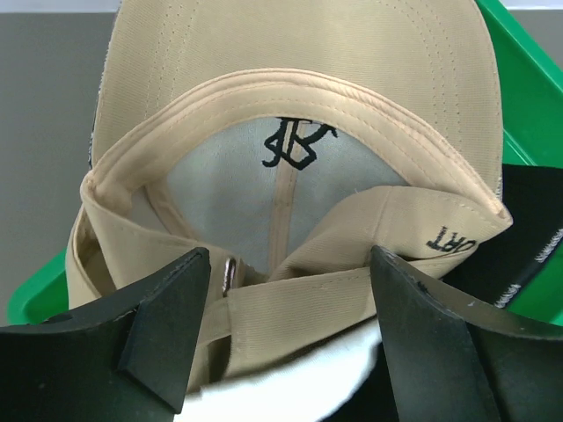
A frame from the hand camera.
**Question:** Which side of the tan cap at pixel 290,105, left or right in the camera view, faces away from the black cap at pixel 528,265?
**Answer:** left

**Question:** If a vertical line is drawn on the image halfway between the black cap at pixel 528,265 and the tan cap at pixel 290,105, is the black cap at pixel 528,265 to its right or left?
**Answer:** right

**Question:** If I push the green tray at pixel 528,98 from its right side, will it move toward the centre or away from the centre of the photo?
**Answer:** toward the centre

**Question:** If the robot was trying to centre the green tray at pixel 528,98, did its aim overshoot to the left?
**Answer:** yes

